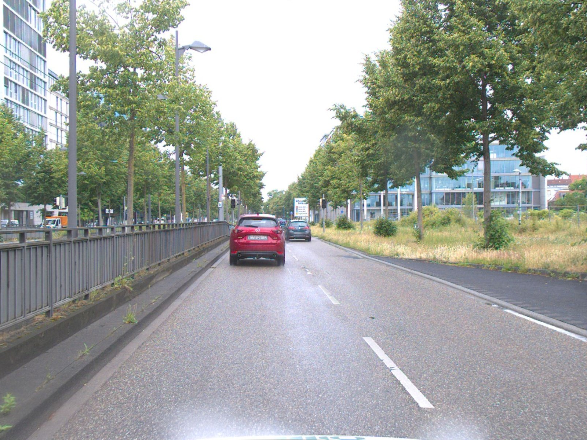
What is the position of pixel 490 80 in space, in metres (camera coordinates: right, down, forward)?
(8.27, -5.58, 24.91)

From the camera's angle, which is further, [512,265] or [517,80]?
[517,80]

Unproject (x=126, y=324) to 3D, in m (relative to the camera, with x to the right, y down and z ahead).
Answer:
(-2.16, 1.29, 7.63)

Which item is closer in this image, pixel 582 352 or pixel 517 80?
pixel 582 352

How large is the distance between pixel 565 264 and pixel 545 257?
34.3 inches

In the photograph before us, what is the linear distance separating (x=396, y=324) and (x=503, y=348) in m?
1.83

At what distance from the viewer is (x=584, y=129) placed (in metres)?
16.4

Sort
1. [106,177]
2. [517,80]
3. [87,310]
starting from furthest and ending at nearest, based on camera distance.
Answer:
1. [106,177]
2. [517,80]
3. [87,310]

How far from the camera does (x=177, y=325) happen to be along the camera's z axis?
8.62 meters

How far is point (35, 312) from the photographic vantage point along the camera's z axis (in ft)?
19.8

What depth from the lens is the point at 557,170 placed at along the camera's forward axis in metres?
23.2

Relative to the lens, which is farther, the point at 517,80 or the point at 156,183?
the point at 156,183

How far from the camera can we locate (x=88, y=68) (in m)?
13.7

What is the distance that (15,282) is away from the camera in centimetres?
559

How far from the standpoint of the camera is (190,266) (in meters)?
17.4

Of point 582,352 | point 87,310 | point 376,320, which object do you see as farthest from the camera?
point 376,320

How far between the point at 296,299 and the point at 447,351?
191 inches

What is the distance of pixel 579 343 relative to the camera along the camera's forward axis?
7558 mm

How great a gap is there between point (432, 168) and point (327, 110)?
21.8ft

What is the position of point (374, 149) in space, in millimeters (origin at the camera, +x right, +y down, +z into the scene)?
(4957, -4100, 36306)

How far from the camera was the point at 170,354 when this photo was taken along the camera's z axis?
6698mm

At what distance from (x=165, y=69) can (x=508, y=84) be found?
13339 millimetres

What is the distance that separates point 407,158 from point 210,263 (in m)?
18.3
